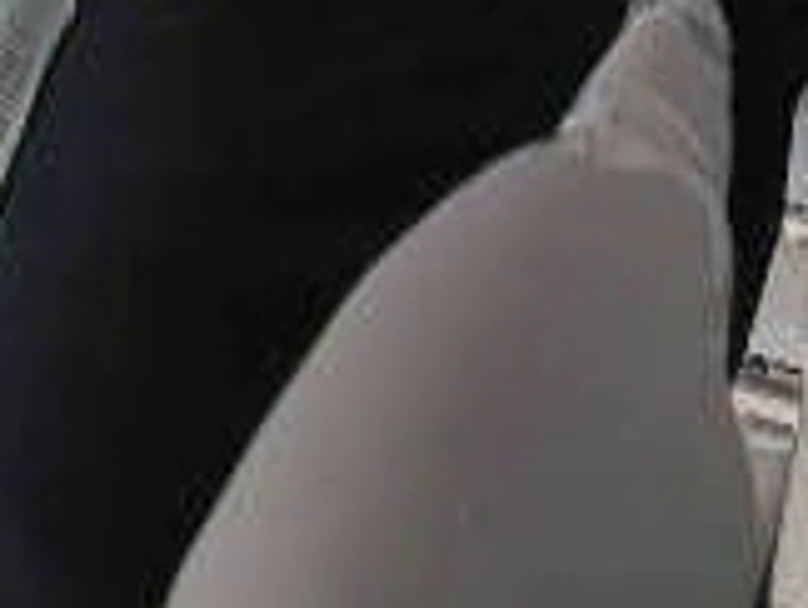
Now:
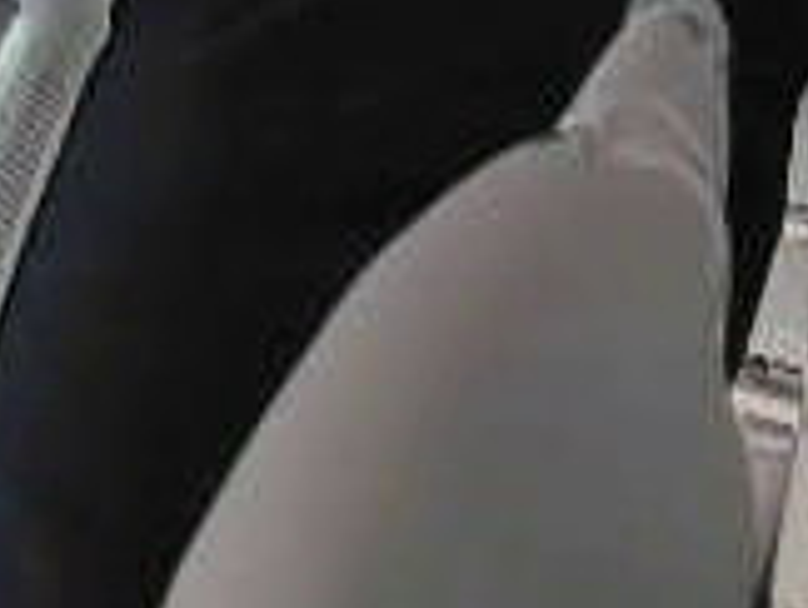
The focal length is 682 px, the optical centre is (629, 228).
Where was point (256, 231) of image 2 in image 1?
[221, 214]
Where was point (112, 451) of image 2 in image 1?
[77, 434]
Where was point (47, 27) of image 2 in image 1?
[11, 4]
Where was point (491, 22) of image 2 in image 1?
[456, 9]
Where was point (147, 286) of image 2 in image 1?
[111, 268]
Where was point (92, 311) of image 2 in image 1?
[56, 293]
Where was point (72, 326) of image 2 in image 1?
[36, 308]
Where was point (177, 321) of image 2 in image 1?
[141, 304]
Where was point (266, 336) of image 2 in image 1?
[231, 319]
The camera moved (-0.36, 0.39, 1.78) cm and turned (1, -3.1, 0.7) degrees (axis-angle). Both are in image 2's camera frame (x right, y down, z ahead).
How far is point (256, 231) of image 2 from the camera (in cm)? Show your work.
Match in image 1: (221, 214)
Lens distortion: too large to triangulate
Depth by eye: about 106.0 cm
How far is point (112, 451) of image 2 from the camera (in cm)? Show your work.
Match in image 1: (77, 434)
Lens distortion: too large to triangulate
Depth by eye: about 97.4 cm
